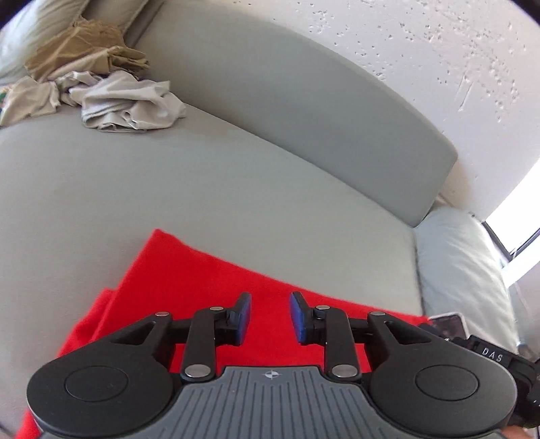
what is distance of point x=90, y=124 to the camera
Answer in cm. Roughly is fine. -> roughly 28 cm
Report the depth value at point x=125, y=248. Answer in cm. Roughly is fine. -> roughly 20 cm
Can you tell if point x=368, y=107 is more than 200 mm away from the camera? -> yep
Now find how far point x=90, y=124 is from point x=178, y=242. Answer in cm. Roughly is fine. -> roughly 27 cm
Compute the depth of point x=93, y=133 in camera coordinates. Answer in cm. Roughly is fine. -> roughly 27 cm
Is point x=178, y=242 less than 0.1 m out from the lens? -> nope
